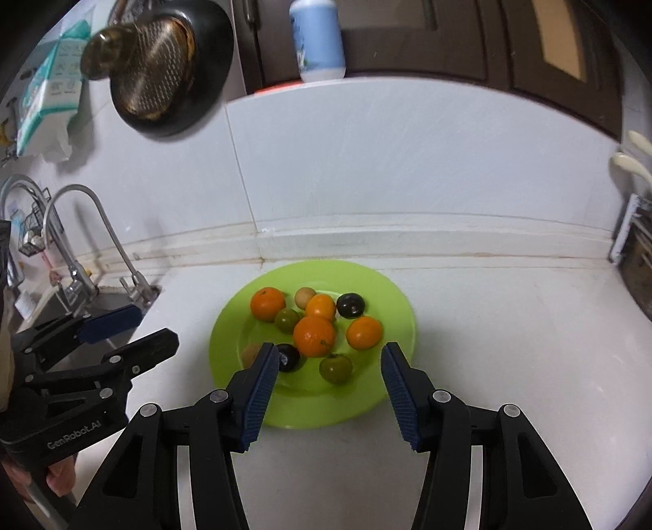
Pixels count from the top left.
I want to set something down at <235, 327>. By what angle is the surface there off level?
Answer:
17 deg
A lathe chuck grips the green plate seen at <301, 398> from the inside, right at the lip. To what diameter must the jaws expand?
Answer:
20 cm
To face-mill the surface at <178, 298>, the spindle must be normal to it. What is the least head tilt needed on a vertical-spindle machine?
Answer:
0 deg
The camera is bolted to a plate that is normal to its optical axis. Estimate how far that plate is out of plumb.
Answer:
37 deg
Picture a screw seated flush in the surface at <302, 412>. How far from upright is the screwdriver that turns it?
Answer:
15 deg
